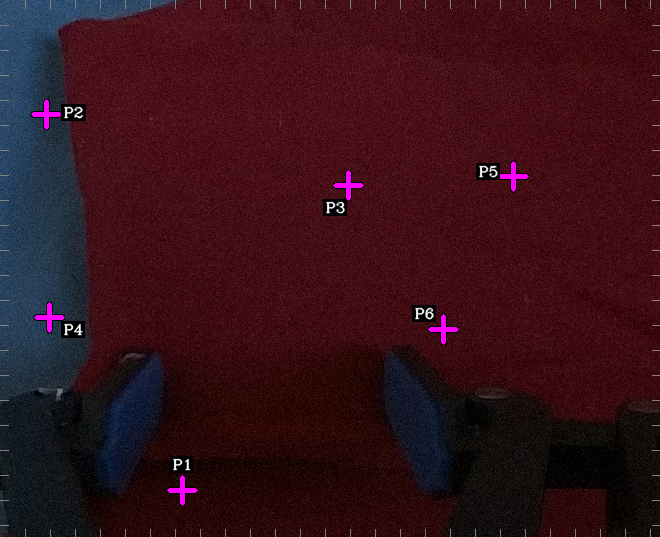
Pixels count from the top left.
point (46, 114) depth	0.20 m.
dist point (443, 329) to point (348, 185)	0.05 m.
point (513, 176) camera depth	0.18 m.
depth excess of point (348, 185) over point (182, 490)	0.04 m.
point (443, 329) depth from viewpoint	0.16 m.
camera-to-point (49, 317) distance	0.16 m.
